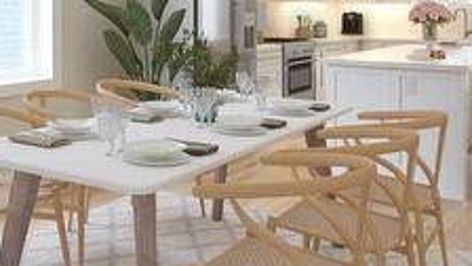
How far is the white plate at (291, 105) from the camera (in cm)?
300.8
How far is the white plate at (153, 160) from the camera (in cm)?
208.0
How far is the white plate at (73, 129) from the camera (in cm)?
256.4
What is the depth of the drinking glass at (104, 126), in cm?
222.3
